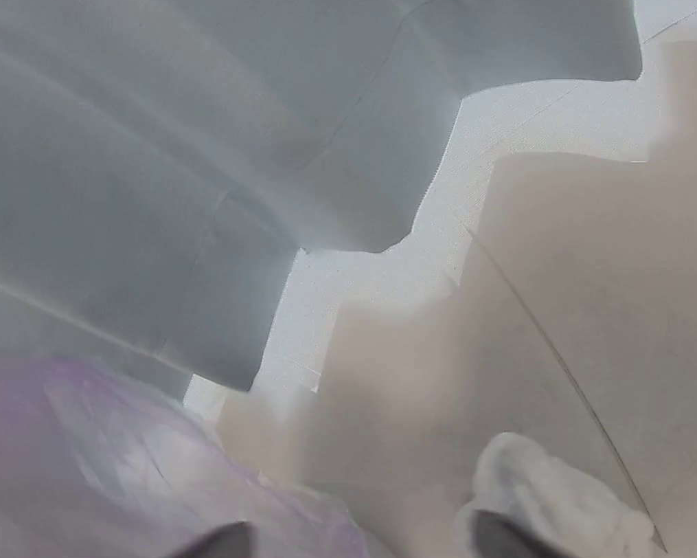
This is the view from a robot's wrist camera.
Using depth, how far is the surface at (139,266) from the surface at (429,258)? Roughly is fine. roughly 221 millimetres
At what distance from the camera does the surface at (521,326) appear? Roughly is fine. roughly 201 millimetres
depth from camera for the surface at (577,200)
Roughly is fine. roughly 217 millimetres
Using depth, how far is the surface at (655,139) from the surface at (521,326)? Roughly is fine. roughly 171 millimetres
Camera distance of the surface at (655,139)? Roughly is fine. roughly 195 millimetres
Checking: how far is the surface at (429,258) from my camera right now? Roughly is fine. roughly 280 millimetres
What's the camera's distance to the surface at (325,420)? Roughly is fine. roughly 263 millimetres
